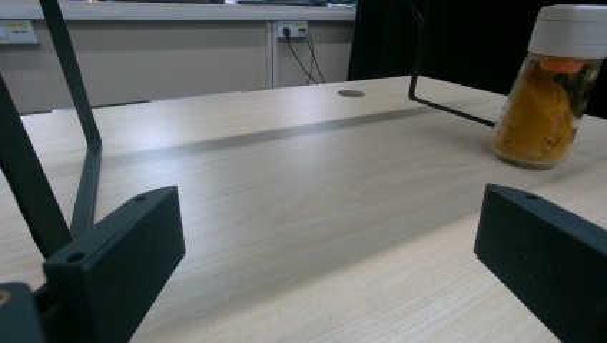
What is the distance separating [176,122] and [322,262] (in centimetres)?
28.8

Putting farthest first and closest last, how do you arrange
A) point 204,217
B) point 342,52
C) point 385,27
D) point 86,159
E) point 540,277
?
point 342,52 > point 385,27 > point 86,159 > point 204,217 > point 540,277

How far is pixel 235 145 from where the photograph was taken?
325 millimetres

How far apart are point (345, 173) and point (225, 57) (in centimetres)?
153.2

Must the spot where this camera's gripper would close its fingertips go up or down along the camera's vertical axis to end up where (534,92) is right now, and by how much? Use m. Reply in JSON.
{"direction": "up", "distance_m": 0.079}

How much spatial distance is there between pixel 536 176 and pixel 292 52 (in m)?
1.634

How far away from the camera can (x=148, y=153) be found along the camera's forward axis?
304 mm

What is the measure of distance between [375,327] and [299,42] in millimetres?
1791

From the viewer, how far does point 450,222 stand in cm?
21.6

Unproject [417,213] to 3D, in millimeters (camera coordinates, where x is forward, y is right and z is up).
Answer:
(224, 82, -30)

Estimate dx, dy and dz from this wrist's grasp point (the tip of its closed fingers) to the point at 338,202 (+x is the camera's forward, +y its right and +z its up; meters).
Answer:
(0.122, 0.017, -0.015)

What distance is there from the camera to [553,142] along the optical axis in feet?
0.913

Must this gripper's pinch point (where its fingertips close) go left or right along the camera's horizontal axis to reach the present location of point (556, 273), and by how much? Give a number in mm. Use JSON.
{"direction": "right", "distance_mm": 47}

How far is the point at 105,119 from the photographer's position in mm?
381

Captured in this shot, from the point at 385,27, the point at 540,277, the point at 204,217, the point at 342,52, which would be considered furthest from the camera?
the point at 342,52

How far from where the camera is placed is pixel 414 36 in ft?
4.710

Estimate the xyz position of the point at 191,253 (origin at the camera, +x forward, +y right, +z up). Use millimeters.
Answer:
(182, -66, -48)

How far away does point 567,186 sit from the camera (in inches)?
10.69

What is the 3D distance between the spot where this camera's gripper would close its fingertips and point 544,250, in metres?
0.063

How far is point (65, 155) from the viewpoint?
297 mm

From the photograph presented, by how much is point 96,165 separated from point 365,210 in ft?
0.783

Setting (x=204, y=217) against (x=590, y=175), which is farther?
(x=590, y=175)

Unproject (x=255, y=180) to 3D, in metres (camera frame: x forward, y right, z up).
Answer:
(0.262, -0.041, -0.007)

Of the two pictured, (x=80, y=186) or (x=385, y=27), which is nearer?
(x=80, y=186)

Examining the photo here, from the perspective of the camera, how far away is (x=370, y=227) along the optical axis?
0.683 ft

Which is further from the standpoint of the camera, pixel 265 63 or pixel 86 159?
pixel 265 63

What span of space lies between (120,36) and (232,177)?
1.485 meters
